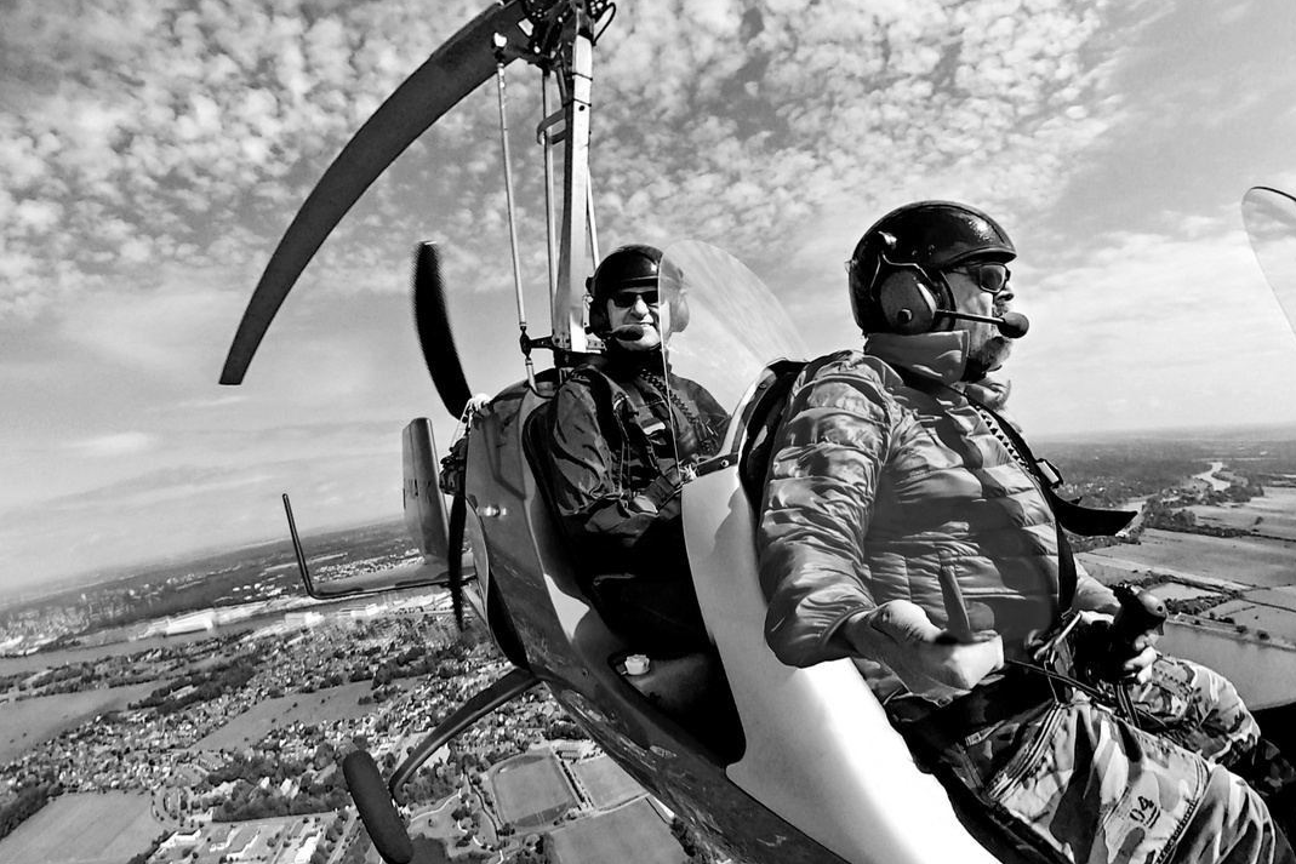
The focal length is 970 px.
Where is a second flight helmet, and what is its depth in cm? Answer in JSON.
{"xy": [917, 262], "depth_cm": 143.8}
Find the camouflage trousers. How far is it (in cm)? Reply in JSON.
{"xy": [1149, 830], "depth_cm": 130.9}
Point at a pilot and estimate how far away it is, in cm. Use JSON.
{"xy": [995, 527], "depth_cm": 135.8}
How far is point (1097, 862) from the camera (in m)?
1.317
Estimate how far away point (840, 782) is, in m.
1.382
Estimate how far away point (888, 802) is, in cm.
135.1
